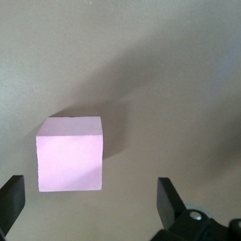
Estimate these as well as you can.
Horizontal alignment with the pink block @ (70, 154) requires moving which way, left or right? left
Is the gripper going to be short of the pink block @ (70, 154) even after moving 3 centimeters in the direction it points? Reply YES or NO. YES
